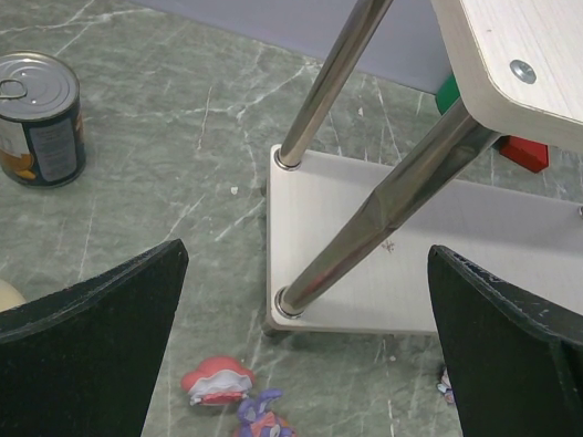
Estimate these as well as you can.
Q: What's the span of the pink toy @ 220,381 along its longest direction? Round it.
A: 6 centimeters.
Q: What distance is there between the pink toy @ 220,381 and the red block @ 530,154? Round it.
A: 62 centimeters.
